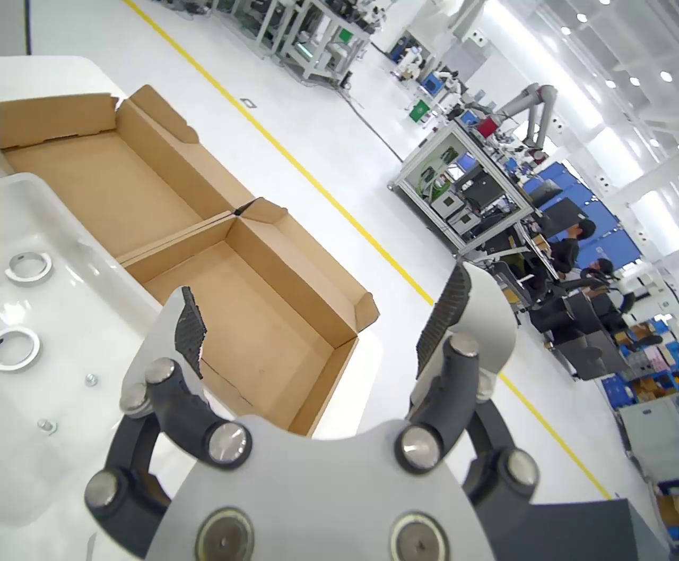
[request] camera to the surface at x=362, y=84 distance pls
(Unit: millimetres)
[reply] ~4555 millimetres.
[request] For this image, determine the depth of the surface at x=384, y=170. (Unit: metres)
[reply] ~3.125 metres.
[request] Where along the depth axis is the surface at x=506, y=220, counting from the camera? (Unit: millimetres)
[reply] ~2629 millimetres.
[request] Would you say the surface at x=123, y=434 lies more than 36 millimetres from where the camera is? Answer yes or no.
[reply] Yes.
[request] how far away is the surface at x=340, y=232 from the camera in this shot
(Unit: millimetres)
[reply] ~1962 millimetres.
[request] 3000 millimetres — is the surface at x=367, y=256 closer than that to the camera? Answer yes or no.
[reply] Yes.
